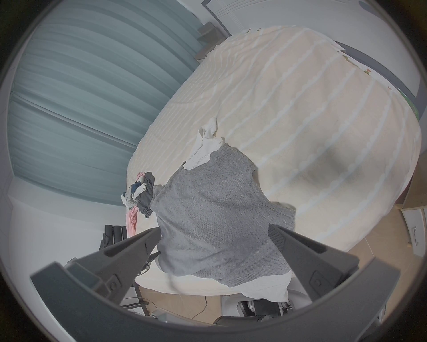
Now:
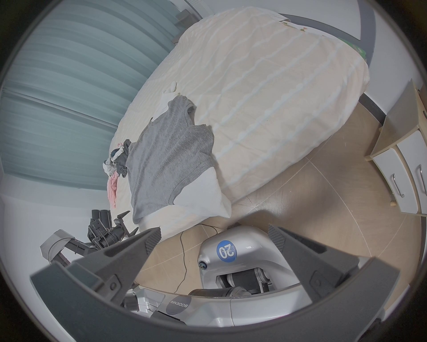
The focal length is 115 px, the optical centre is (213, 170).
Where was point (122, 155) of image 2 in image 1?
[144, 194]
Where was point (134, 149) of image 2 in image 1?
[162, 195]
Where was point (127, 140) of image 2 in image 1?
[150, 174]
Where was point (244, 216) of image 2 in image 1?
hidden
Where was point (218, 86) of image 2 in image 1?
[289, 151]
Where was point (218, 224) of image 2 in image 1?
hidden
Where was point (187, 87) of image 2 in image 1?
[237, 135]
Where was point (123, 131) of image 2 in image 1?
[144, 158]
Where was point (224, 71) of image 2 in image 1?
[296, 128]
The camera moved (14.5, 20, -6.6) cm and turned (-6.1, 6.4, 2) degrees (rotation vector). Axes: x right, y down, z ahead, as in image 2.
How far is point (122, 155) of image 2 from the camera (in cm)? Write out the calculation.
Match in image 1: (144, 194)
Lens distortion: too large to triangulate
Estimated depth ≈ 66.4 cm
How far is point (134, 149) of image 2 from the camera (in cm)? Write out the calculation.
Match in image 1: (162, 195)
Lens distortion: too large to triangulate
Estimated depth ≈ 58.2 cm
